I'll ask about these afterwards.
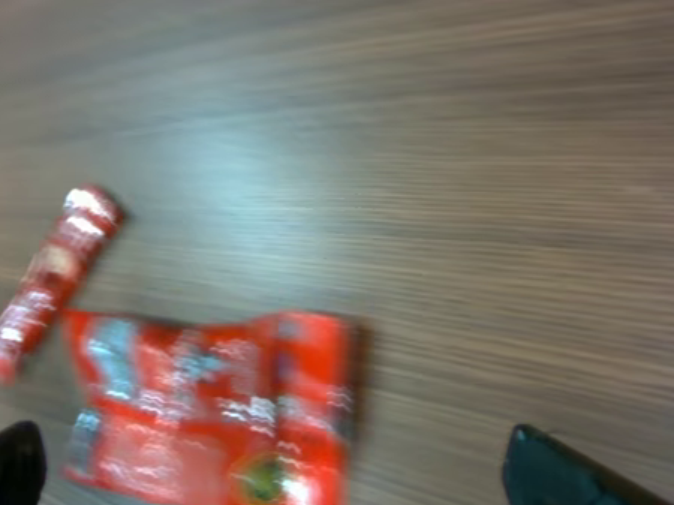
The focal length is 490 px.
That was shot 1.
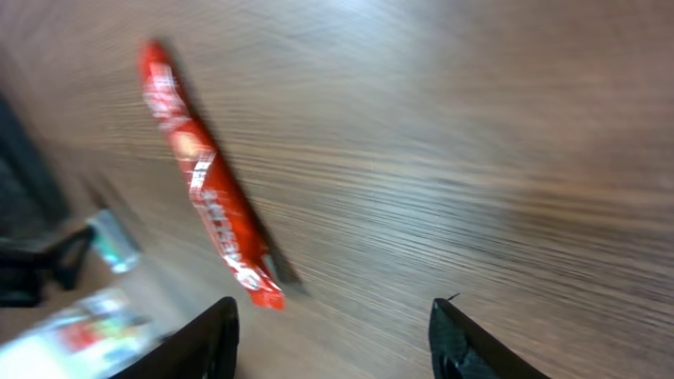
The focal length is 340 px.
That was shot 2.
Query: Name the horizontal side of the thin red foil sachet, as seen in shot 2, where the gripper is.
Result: Right.
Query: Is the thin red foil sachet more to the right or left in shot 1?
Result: Left.
